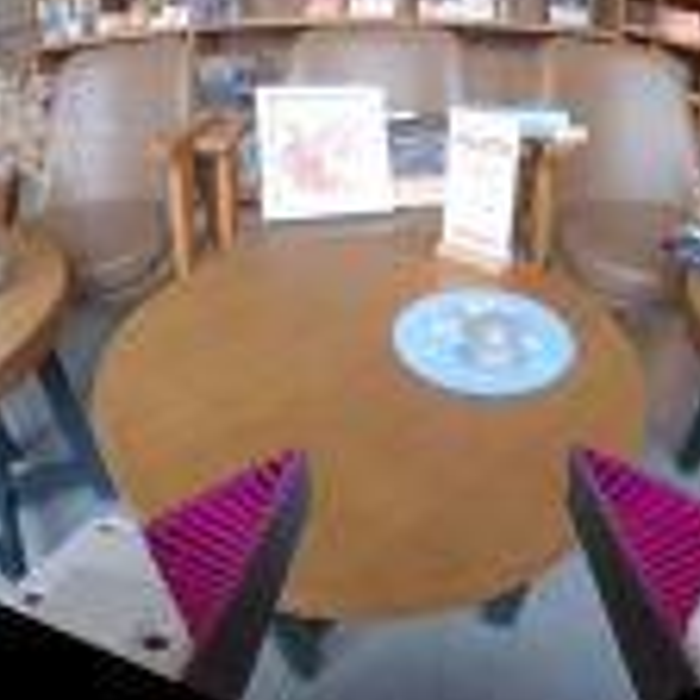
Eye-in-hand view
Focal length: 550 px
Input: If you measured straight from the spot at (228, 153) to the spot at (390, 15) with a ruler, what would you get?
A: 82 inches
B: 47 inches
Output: B: 47 inches
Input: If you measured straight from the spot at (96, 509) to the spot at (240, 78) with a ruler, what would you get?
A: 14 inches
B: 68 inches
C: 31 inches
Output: B: 68 inches
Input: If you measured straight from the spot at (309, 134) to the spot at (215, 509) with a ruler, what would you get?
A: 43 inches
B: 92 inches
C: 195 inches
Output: A: 43 inches
